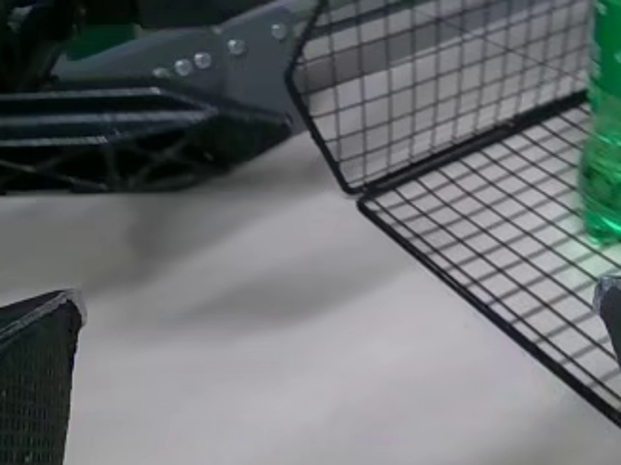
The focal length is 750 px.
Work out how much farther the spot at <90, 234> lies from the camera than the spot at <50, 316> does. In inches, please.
10.2 in
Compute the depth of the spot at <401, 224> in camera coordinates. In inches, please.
12.8 in
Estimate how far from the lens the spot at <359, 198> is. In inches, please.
13.3 in
